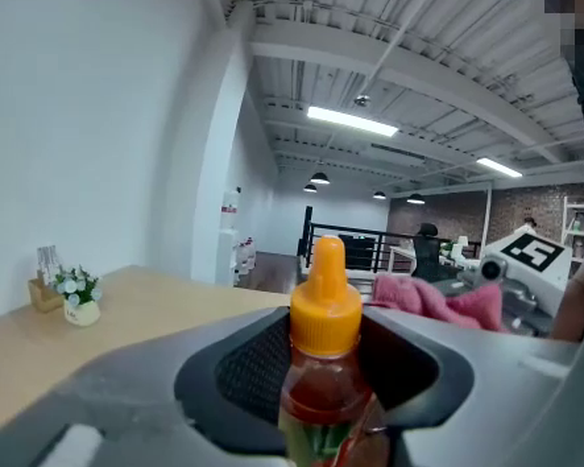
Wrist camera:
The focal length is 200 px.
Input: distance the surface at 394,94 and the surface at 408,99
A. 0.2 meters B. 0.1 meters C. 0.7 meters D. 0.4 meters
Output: A.
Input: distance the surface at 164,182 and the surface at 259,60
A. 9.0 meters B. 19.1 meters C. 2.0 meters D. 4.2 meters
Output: C.
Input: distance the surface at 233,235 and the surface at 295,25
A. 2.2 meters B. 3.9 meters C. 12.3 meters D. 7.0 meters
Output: A.
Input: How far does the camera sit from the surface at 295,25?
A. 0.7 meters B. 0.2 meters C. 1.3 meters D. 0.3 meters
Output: C.
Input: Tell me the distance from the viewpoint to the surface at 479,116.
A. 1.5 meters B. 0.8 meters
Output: A.
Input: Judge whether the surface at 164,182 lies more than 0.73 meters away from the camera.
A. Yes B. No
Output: A.
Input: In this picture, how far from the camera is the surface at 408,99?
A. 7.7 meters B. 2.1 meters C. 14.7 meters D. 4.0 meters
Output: B.
